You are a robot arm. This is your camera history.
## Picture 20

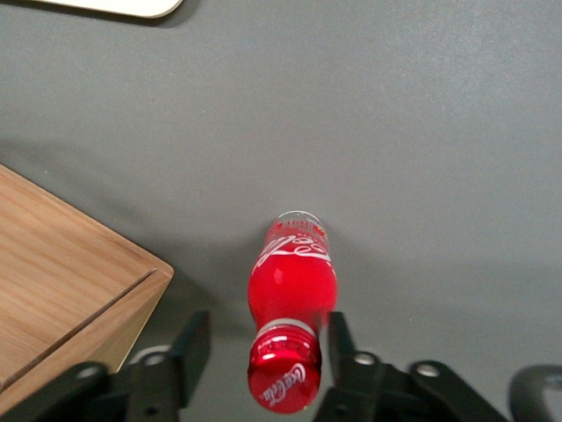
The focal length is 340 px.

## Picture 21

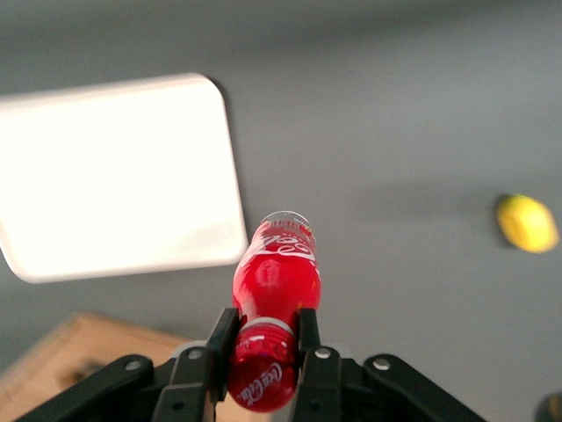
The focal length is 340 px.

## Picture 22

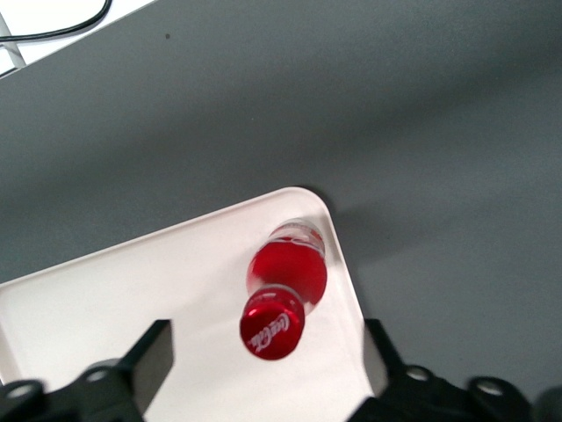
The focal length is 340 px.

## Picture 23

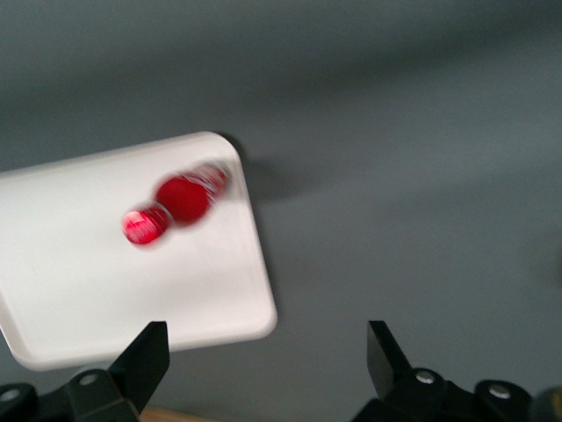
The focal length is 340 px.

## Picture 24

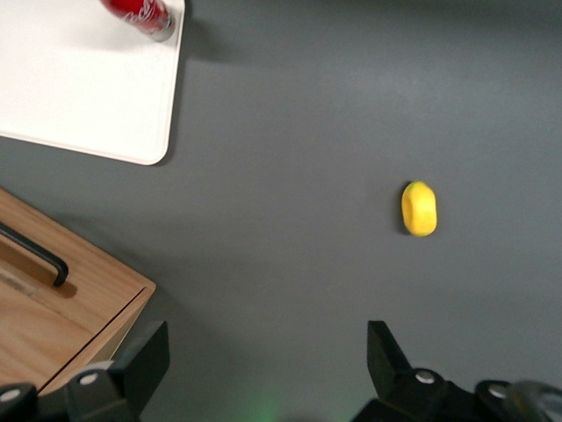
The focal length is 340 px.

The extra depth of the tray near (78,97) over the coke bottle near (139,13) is 11cm.
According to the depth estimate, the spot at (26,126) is 52cm from the camera.
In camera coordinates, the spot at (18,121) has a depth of 52cm.
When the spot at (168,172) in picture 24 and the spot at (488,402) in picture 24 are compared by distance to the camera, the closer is the spot at (488,402) in picture 24.
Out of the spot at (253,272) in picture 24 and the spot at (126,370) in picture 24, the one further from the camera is the spot at (253,272) in picture 24.
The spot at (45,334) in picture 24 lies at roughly 38cm from the camera.
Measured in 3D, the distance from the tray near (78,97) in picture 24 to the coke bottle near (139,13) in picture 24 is 19cm.
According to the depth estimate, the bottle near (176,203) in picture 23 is 27cm from the camera.
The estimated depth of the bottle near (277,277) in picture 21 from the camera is 17cm.
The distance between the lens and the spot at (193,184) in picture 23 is 29cm.
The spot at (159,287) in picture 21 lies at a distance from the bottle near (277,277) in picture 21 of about 43cm.
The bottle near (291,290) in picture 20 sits 17cm from the camera.
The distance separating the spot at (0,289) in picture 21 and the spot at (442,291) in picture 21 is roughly 72cm.
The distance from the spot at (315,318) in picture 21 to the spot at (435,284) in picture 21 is 46cm.
